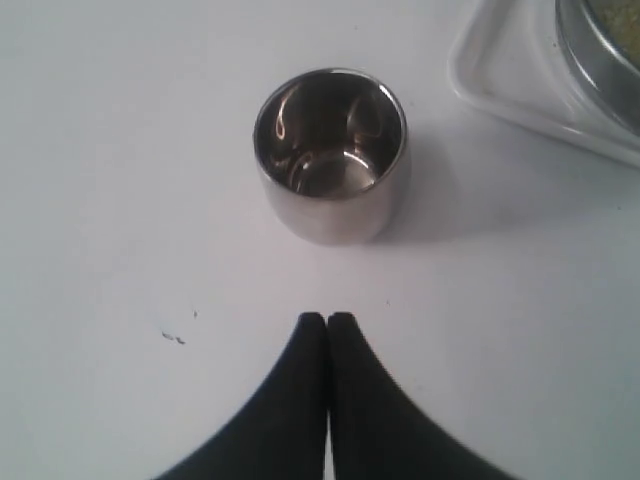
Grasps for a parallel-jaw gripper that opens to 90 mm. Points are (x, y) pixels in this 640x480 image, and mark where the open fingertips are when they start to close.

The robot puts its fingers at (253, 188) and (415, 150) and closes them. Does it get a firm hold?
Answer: Yes

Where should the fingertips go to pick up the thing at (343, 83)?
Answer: [[247, 183], [423, 162]]

